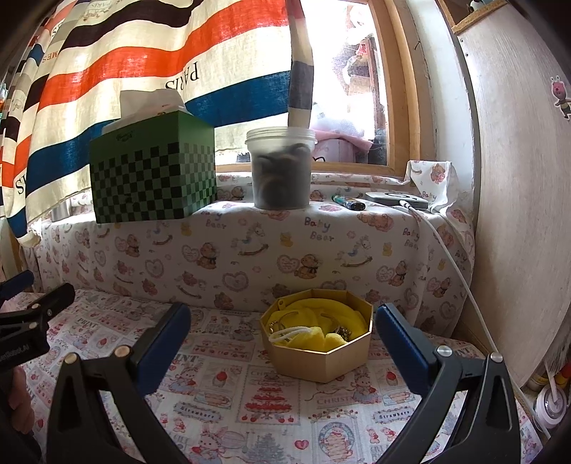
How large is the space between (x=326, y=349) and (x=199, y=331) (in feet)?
0.54

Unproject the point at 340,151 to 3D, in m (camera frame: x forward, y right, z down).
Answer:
(0.419, 0.118, -0.185)

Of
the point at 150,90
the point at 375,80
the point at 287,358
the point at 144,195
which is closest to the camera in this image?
the point at 287,358

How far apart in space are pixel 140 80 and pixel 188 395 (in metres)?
0.47

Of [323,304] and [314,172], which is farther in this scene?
[314,172]

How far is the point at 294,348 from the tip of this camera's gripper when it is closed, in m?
0.07

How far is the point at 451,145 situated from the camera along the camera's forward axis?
0.893 ft

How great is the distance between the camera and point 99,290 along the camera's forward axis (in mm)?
309

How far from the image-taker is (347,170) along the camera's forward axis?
386mm

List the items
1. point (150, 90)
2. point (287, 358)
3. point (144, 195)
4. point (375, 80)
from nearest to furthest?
point (287, 358)
point (144, 195)
point (150, 90)
point (375, 80)

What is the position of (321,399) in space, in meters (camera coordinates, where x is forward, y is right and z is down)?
(0.155, 0.033, 0.141)

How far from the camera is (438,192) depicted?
284 millimetres

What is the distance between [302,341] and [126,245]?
0.959 ft

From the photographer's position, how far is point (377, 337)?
0.788 feet

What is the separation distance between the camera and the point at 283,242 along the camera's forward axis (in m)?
0.27

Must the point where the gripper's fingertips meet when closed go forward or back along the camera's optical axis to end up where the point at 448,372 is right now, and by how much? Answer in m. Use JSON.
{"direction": "back", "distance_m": 0.082}

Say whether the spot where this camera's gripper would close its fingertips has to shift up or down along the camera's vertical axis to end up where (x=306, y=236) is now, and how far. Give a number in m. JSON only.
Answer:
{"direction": "up", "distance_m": 0.041}

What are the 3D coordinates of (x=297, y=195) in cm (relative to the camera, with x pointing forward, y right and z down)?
(27.4, 1.6, -5.8)

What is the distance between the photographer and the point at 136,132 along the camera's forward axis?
7.96 inches

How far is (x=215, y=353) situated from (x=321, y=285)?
15.9 cm

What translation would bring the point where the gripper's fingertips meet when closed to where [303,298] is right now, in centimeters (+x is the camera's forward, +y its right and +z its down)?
(15.1, 2.4, 3.9)

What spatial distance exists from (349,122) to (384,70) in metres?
0.16

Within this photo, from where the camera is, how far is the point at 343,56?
36.2cm

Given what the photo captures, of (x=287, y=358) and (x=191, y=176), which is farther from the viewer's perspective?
(x=191, y=176)

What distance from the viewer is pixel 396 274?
27.1 centimetres

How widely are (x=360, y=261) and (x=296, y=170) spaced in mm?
140

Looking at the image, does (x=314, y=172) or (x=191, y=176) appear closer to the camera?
(x=191, y=176)
